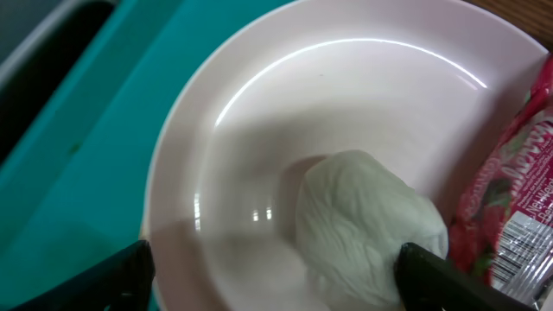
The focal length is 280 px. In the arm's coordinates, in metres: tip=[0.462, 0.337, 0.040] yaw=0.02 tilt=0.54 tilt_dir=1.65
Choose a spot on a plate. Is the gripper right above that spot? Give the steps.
Plate: at (392, 78)
Where the gripper would land: (276, 239)
Offset right in the image ≈ 0.055 m
Offset up in the image ≈ 0.075 m
Image right, in the arm's axes = (cos(yaw), sin(yaw)) = (cos(0.02), sin(0.02)) = (1.000, 0.020)
Image up, in the arm's axes = (-sin(yaw), cos(yaw)) = (-0.020, 1.000)
Move = offset right · image right + offset up · image up = 0.055 · (1.000, 0.020) + 0.075 · (-0.020, 1.000) = (0.053, 0.076) m
Target = tip + move = (0.462, 0.337) + (0.053, 0.076) = (0.515, 0.413) m
Distance to move = √(0.053² + 0.076²) = 0.093 m
Lined up (within 0.02 m)? 0.093 ≥ 0.02, so no
